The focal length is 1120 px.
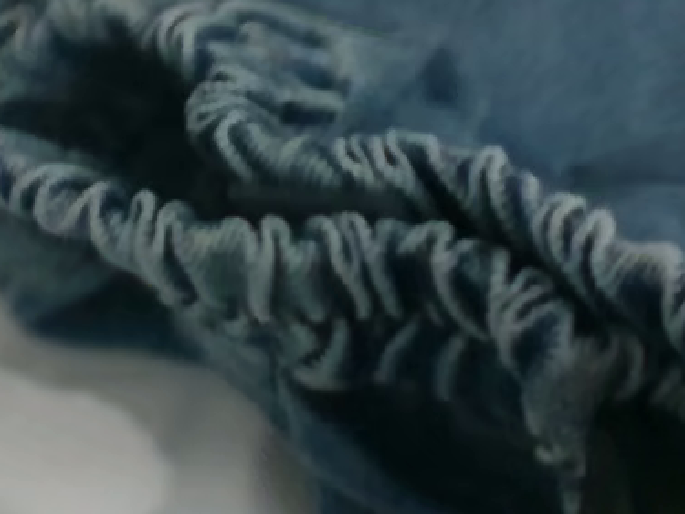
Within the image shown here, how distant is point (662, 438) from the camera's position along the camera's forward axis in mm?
117

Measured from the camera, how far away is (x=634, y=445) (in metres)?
0.116

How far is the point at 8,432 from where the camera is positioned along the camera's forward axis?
169 millimetres

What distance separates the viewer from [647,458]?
0.113 m

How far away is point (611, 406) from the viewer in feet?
0.406
